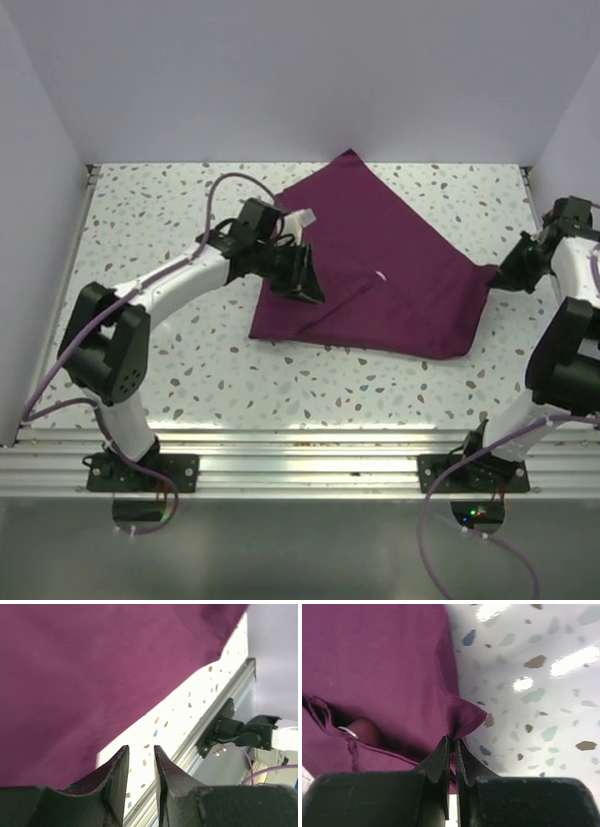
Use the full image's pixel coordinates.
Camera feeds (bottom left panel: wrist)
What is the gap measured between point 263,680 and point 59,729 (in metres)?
0.70

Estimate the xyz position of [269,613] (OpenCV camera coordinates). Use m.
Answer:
(0.328, -0.289, 0.500)

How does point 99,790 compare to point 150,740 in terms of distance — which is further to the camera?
point 150,740

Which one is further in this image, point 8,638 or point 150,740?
point 150,740

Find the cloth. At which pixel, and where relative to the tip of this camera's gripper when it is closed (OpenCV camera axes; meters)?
(93, 674), offset (-0.054, -0.070, 0.042)

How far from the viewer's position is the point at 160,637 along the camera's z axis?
0.812ft

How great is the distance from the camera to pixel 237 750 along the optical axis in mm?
715

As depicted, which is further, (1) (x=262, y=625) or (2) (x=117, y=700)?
(1) (x=262, y=625)

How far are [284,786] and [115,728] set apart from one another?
19.9cm

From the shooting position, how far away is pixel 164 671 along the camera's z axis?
26.7cm

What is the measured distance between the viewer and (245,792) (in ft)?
0.11

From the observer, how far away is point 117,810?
9.1cm

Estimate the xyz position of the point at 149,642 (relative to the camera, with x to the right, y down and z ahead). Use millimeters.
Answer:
(-4, -97, 237)

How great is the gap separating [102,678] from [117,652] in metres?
0.04

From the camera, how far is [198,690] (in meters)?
0.42

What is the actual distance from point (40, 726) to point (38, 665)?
0.170 ft

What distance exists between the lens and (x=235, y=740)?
457 millimetres

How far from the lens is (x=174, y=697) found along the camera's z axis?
0.36 m
